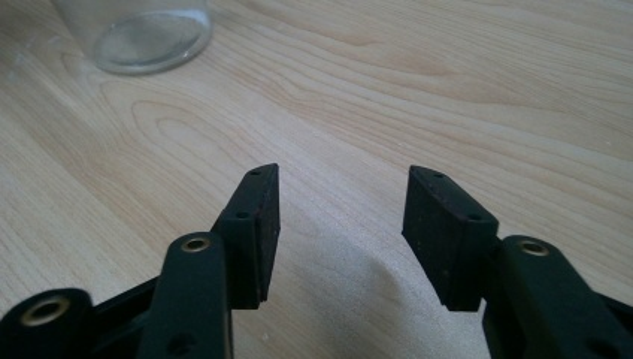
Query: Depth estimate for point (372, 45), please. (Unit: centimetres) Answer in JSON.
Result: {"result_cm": 20.3}
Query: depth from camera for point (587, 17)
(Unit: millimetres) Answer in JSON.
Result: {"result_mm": 223}
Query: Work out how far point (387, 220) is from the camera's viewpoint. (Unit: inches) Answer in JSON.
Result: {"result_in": 5.1}
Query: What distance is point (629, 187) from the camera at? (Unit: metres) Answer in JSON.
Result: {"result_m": 0.140}
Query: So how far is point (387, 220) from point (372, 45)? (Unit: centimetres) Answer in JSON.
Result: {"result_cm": 12.4}
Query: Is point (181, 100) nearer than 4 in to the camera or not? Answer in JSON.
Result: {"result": false}
